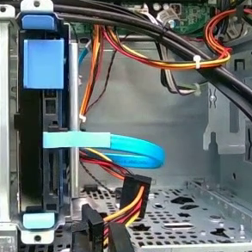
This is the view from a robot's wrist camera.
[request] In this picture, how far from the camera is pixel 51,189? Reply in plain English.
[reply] Around 18.5 centimeters.
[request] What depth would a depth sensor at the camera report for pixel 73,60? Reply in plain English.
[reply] That's 18.8 centimeters.
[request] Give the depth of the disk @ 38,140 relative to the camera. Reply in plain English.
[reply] About 18.1 centimeters.
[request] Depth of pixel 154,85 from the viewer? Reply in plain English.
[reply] 35.0 centimeters or so.
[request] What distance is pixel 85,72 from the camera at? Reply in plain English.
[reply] That's 32.2 centimeters.
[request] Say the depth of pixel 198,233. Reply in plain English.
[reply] It's 23.2 centimeters away.
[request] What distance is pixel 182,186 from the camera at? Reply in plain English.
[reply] I'd estimate 35.6 centimeters.
